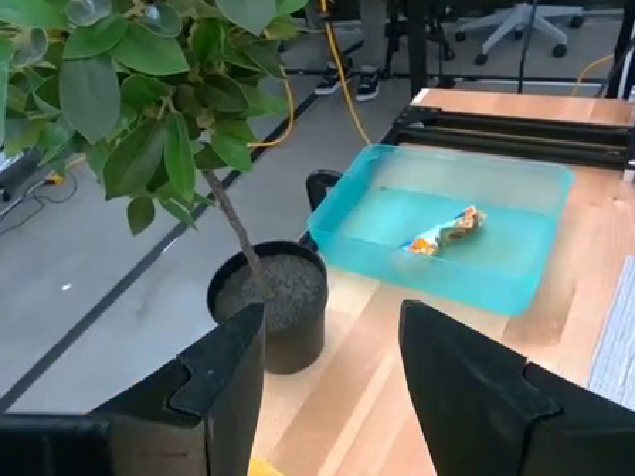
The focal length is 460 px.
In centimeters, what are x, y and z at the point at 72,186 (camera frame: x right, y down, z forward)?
(-150.5, -31.9, 268.9)

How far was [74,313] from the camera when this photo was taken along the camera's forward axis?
6.094 feet

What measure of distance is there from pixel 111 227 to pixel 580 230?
2203mm

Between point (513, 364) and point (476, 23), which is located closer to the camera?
point (513, 364)

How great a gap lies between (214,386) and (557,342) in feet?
1.563

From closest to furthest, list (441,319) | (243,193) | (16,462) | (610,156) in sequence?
(16,462) < (441,319) < (610,156) < (243,193)

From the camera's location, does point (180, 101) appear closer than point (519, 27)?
Yes

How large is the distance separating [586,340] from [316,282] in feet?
0.864

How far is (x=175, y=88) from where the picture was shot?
0.253 metres

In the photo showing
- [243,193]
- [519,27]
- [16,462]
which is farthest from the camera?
[519,27]

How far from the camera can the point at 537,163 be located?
578mm

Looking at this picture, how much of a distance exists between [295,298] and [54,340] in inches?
67.64

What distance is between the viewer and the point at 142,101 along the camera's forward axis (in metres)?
0.224

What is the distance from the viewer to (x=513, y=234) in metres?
0.579

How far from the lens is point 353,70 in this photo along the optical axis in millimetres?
3000

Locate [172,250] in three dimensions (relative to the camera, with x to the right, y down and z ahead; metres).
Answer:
(-0.668, 0.055, 2.049)

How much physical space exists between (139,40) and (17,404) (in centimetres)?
183.6

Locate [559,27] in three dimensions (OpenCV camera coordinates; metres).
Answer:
(1.515, -1.330, 3.032)

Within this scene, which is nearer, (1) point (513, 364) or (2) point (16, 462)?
(2) point (16, 462)

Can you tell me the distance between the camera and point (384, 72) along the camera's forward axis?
293.3 cm

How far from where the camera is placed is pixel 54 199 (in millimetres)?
2619

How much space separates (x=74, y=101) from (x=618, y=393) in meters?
0.472

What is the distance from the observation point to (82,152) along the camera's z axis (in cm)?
26.8
